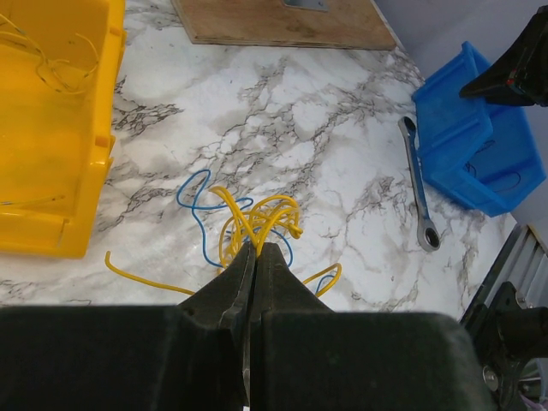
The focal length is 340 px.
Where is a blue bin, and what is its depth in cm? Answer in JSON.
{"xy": [465, 141], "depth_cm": 47.9}
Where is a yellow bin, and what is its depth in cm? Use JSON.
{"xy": [62, 46], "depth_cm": 26.0}
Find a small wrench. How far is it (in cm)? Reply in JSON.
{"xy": [426, 235], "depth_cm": 45.7}
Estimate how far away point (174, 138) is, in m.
0.312
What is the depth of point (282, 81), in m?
0.428
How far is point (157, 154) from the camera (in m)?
0.296
